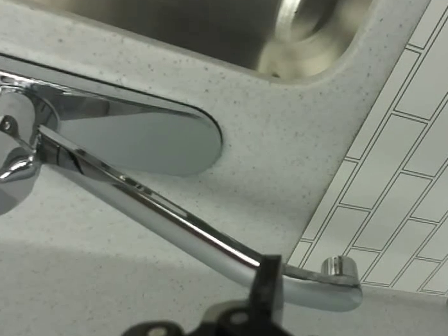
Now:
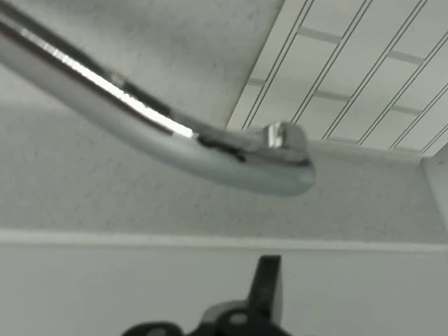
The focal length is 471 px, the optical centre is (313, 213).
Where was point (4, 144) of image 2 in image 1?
[120, 288]
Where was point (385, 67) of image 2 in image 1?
[407, 228]
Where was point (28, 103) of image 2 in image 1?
[138, 257]
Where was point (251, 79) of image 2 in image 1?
[302, 239]
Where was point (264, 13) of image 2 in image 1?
[312, 195]
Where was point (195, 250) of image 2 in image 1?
out of view
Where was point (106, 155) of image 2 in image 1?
[190, 296]
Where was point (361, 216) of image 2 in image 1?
out of view
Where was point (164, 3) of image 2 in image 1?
[243, 191]
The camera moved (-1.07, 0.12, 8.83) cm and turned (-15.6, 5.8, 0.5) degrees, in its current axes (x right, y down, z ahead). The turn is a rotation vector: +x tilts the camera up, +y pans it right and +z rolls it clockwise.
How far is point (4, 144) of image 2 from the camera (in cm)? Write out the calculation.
Same point in image 1: (120, 288)
Lens distortion: small
Corrected for the turn = (120, 288) rotated by (15.6, -5.8, -0.5) degrees = (63, 161)
Disparity in x = 63 - 4 = 59 px
Pixels from centre = 63 - 313 = -250 px
Depth = (focal length * move right - pixels from centre * move ahead) / disparity = (471 * (-1.07) - (-250) * 8.83) / 59 = (-503.97 - (-2207.5)) / 59 = 1703.53 / 59 = 28.9 cm
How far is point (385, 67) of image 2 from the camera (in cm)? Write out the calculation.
Same point in image 1: (407, 228)
Lens distortion: small
Corrected for the turn = (407, 228) rotated by (15.6, -5.8, -0.5) degrees = (360, 98)
Disparity in y = 98 - 67 = 31 px
Pixels from centre = 98 - 213 = -115 px
Depth = (focal length * move down - pixels from centre * move ahead) / disparity = (471 * 0.12 - (-115) * 8.83) / 31 = (56.52 - (-1015.45)) / 31 = 1071.97 / 31 = 34.6 cm
